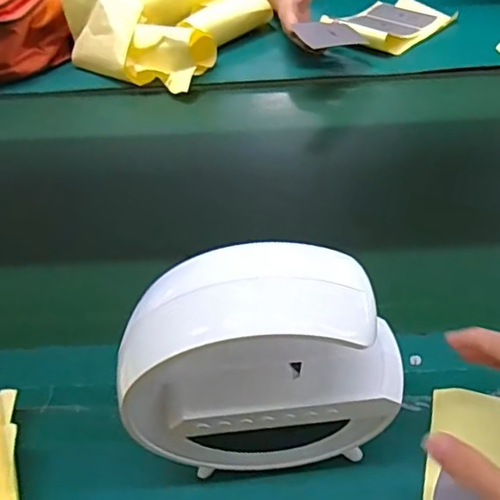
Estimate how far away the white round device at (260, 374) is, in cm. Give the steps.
Opposite edges: (116, 365), (403, 365)
True size ≈ 16.0 cm
Size in the image = 403 - 116 = 287 px
Focal length ≈ 570 px
Distance = focal length * true size / size in the image = 570 * 16.0 / 287 = 31.8 cm
